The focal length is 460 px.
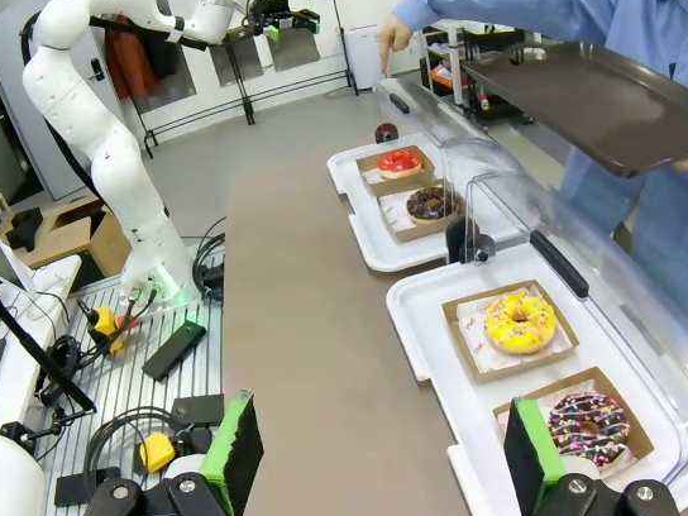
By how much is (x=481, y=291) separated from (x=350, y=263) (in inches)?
9.03

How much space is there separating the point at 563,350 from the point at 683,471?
26.3 centimetres

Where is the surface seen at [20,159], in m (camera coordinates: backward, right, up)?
(-4.097, -3.561, 1.116)

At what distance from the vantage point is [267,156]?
327.3 centimetres

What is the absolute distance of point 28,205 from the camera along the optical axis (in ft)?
12.831

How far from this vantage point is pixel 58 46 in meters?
0.695

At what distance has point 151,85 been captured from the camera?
3795 mm

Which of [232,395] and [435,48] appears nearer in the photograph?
[232,395]

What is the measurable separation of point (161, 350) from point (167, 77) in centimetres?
373.0

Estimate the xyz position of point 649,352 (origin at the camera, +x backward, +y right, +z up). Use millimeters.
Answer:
(-310, 248, -74)

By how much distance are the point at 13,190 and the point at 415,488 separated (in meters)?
5.197

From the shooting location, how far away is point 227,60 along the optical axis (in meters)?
3.869

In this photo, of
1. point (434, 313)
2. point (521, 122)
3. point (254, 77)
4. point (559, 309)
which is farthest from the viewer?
point (254, 77)

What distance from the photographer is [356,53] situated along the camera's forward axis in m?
3.839

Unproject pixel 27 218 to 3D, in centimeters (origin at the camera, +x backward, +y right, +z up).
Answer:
(-252.5, -209.8, 28.5)

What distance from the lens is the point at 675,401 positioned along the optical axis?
27.1 cm

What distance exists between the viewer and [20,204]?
4.041 meters

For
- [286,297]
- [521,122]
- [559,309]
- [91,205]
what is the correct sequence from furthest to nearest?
[521,122], [91,205], [286,297], [559,309]

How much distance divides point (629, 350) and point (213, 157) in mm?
3572

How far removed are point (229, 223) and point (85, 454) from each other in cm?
56.0

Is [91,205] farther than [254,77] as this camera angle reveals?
No

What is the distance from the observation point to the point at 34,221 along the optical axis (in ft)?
8.373

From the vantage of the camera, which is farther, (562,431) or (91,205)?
(91,205)
